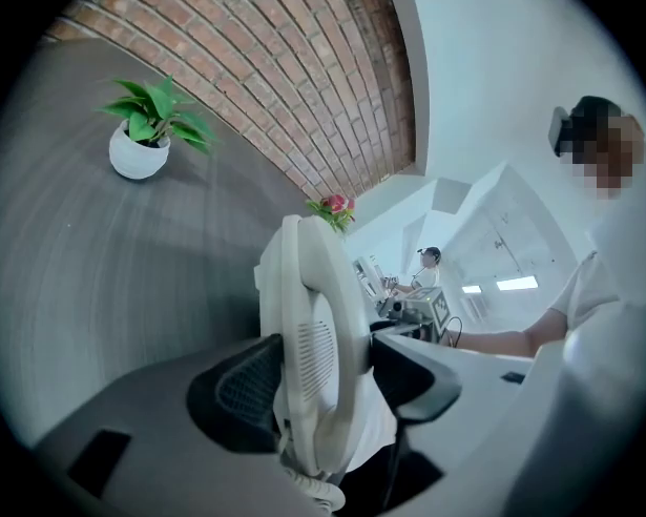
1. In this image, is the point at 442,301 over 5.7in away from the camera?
Yes
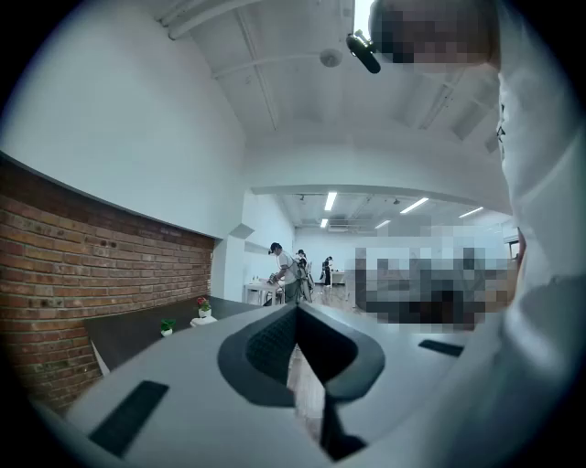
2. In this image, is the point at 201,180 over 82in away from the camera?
No
